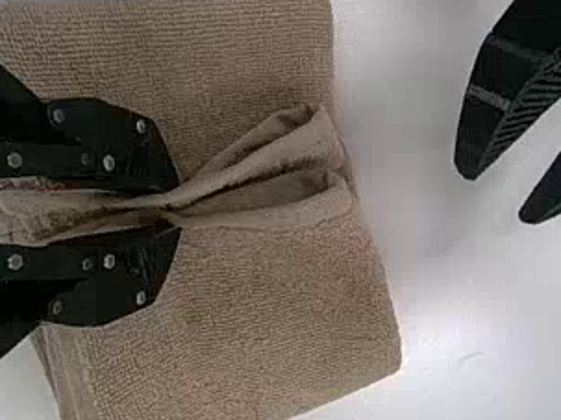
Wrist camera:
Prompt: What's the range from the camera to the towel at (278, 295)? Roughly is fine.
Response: Around 23 centimeters.

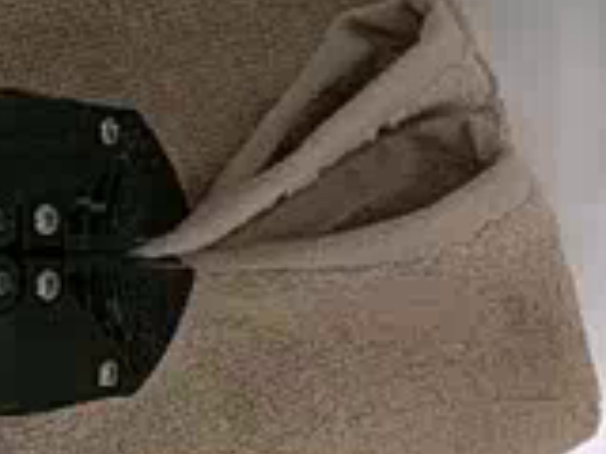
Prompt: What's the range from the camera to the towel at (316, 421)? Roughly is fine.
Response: Around 23 centimeters.

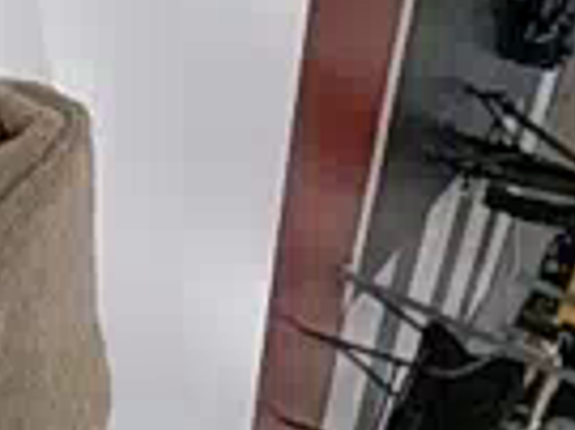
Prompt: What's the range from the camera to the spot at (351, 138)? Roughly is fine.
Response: Around 317 centimeters.

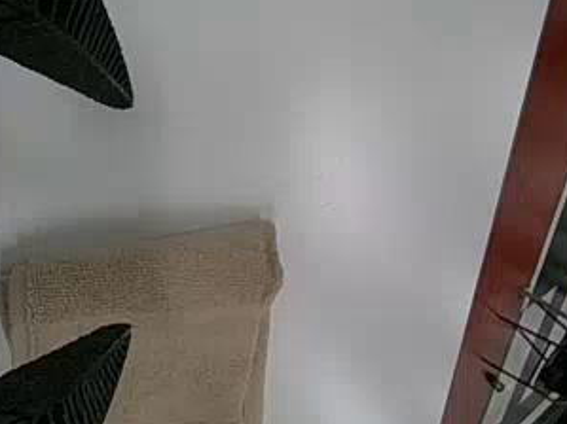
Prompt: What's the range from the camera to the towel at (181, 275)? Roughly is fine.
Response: Around 28 centimeters.

